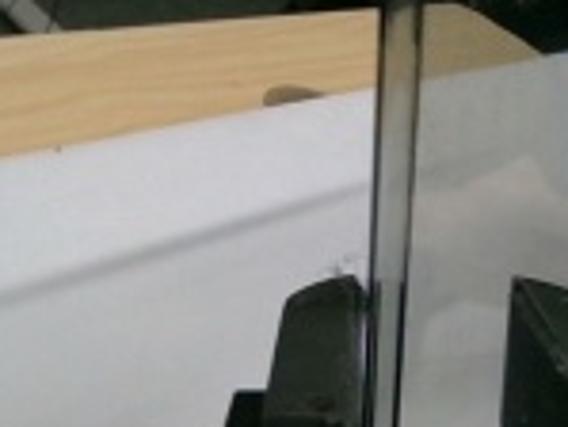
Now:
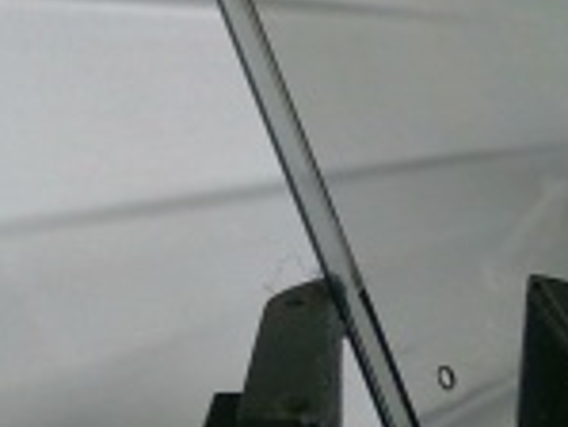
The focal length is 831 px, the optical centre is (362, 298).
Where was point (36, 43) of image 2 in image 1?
[9, 288]
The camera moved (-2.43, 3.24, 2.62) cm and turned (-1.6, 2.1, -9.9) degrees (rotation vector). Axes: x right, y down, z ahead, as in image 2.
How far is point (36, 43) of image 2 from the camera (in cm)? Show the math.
Same point in image 1: (9, 288)
Lens distortion: small
Without the rotation = (9, 288) rotated by (1.6, -2.1, 9.9) degrees = (-19, 200)
Disparity in y = 200 − 43 = 157 px
Pixels from centre = 200 − 298 = -98 px
Depth = (focal length × move down − pixels from centre × move ahead) ÷ disparity = (831 × 3.24 − (-98) × 2.62) ÷ 157 = (2692.44 − (-256.76)) ÷ 157 = 2949.2 ÷ 157 = 18.8 cm
